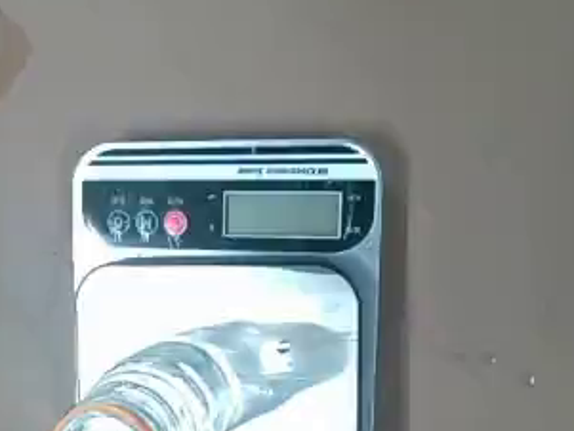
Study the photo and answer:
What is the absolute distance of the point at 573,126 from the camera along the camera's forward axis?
1.162 ft

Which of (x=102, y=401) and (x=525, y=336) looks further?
(x=525, y=336)

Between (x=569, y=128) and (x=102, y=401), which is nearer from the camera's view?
(x=102, y=401)

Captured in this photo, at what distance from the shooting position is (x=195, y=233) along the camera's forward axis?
35.4cm

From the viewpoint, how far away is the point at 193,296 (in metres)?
0.344

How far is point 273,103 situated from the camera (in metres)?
0.368

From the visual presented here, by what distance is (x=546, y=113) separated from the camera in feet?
1.165

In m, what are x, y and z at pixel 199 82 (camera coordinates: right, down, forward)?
(-0.044, -0.065, 0.372)

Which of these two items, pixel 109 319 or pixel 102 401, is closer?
pixel 102 401

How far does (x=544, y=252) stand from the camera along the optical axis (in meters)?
0.356

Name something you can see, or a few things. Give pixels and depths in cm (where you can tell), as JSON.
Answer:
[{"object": "glass bottle", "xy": [199, 382]}, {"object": "balance", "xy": [285, 212], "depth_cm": 34.9}]

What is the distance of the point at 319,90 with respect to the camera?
0.366 meters

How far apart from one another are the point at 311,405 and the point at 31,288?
16.4 cm

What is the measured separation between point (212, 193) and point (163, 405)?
120 mm

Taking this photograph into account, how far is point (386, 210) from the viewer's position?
0.363 metres

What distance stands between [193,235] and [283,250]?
4.4 centimetres

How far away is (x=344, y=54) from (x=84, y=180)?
13.7cm

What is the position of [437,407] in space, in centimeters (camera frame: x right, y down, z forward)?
(7.1, 9.3, 36.2)
